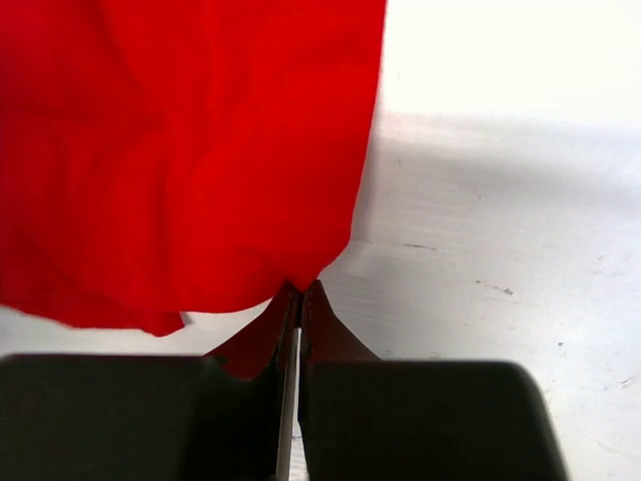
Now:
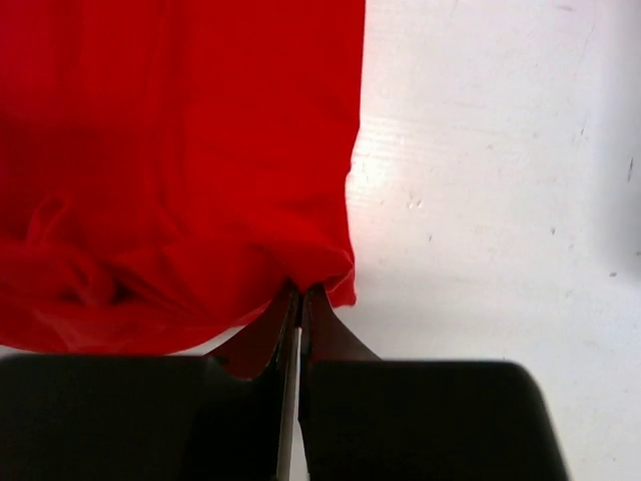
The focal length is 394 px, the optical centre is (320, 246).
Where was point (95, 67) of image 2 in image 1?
out of view
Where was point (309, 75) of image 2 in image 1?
out of view
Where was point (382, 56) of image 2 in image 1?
out of view
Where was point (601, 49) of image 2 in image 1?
out of view
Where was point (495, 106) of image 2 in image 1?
out of view
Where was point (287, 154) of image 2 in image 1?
out of view
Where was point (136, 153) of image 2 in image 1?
out of view
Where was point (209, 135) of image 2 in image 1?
out of view
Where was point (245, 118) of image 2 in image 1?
out of view
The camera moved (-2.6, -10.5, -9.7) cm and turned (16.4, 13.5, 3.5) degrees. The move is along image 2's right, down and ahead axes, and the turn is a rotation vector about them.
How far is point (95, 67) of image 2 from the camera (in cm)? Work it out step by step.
Match in image 1: out of view, so can't triangulate
Depth ≈ 21.5 cm
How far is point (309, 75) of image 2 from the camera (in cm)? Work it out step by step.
Match in image 1: out of view, so can't triangulate
Depth ≈ 22.6 cm
